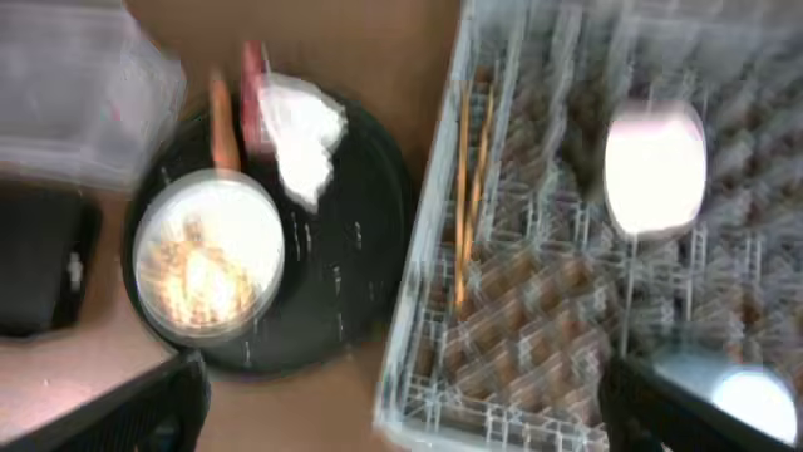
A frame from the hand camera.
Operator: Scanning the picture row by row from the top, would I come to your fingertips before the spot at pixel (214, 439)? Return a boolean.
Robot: True
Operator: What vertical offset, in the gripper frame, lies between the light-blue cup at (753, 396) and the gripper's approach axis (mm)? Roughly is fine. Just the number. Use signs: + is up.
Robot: -185
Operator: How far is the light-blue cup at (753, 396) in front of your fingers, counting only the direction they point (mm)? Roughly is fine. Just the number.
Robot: 165
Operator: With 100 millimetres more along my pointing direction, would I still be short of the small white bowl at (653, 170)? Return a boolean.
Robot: True
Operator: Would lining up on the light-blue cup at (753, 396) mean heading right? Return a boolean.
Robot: True
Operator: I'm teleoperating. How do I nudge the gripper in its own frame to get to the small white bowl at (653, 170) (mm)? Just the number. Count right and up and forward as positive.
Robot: 219, -31, 267
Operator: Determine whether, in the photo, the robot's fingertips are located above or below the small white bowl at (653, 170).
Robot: Below
